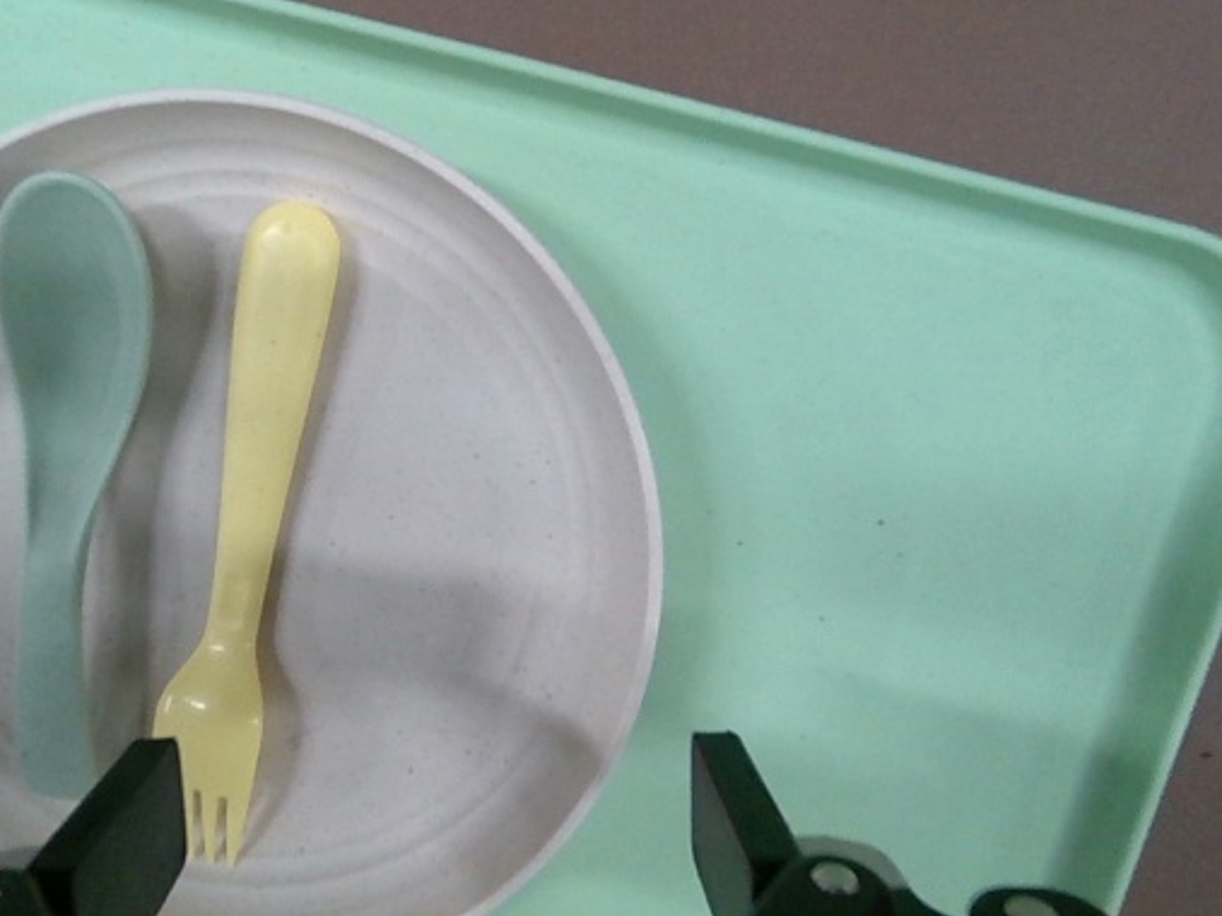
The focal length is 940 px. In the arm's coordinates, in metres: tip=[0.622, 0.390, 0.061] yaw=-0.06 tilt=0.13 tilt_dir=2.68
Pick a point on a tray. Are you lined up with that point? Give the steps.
Tray: at (878, 442)
Going straight down, the gripper lands at: (480, 658)
Error right in the picture ~ 0.090 m
Error up in the picture ~ 0.050 m
Picture right, in the arm's axes = (cos(yaw), sin(yaw)) = (cos(-0.06), sin(-0.06)) = (0.998, -0.060)
Picture up, in the arm's axes = (-sin(yaw), cos(yaw)) = (0.060, 0.998)
Move = error right * picture right + error up * picture up = 0.090 * (0.998, -0.060) + 0.050 * (0.060, 0.998) = (0.093, 0.044) m
Target = tip + move = (0.622, 0.390) + (0.093, 0.044) = (0.715, 0.434) m
Distance to move = sqrt(0.093**2 + 0.044**2) = 0.103 m
Lined up (within 0.02 m)? 0.103 >= 0.02, so no
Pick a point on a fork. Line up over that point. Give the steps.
Fork: at (261, 492)
Going straight down, the gripper lands at: (480, 658)
Error right in the picture ~ -0.047 m
Error up in the picture ~ 0.040 m
Picture right, in the arm's axes = (cos(yaw), sin(yaw)) = (cos(-0.06), sin(-0.06)) = (0.998, -0.060)
Picture up, in the arm's axes = (-sin(yaw), cos(yaw)) = (0.060, 0.998)
Move = error right * picture right + error up * picture up = -0.047 * (0.998, -0.060) + 0.040 * (0.060, 0.998) = (-0.045, 0.043) m
Target = tip + move = (0.622, 0.390) + (-0.045, 0.043) = (0.577, 0.433) m
Distance to move = sqrt((-0.045)**2 + 0.043**2) = 0.062 m
Lined up to begin with (within 0.02 m)? 0.062 >= 0.02, so no
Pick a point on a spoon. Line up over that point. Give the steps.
Spoon: at (73, 442)
Going straight down, the gripper lands at: (480, 658)
Error right in the picture ~ -0.086 m
Error up in the picture ~ 0.053 m
Picture right, in the arm's axes = (cos(yaw), sin(yaw)) = (cos(-0.06), sin(-0.06)) = (0.998, -0.060)
Picture up, in the arm's axes = (-sin(yaw), cos(yaw)) = (0.060, 0.998)
Move = error right * picture right + error up * picture up = -0.086 * (0.998, -0.060) + 0.053 * (0.060, 0.998) = (-0.083, 0.058) m
Target = tip + move = (0.622, 0.390) + (-0.083, 0.058) = (0.539, 0.448) m
Distance to move = sqrt((-0.083)**2 + 0.058**2) = 0.101 m
Lined up to begin with (within 0.02 m)? 0.101 >= 0.02, so no
